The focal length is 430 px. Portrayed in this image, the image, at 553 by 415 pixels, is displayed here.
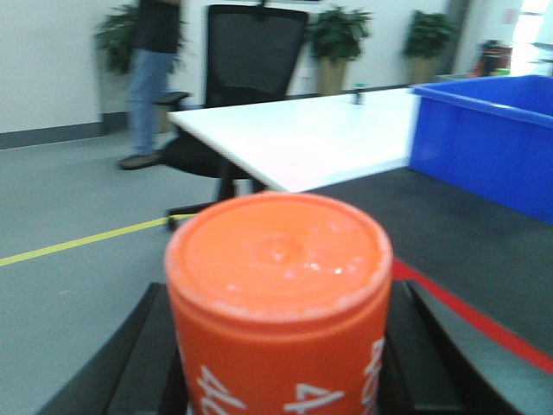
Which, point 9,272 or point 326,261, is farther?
point 9,272

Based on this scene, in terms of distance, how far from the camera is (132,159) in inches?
119.37

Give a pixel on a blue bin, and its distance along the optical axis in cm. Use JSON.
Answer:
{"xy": [489, 142], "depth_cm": 71.6}

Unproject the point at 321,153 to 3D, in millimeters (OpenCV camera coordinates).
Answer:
(110, -97, 1054)

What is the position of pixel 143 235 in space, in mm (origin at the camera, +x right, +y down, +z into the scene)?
(-701, 226, 2245)

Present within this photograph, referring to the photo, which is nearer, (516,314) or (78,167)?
(516,314)

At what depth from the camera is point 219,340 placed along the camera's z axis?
0.07 m

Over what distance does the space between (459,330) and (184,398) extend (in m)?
0.05

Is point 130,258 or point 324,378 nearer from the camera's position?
point 324,378

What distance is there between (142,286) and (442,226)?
1485mm

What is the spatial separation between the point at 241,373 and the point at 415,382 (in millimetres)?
32

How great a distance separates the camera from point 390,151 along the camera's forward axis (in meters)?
1.10

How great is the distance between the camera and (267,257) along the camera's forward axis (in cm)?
7.6

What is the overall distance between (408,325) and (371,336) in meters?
0.02

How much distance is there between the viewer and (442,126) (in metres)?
0.82

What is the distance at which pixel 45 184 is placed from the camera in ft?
8.99

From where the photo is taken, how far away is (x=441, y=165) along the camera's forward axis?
853mm

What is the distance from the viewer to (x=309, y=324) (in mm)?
63
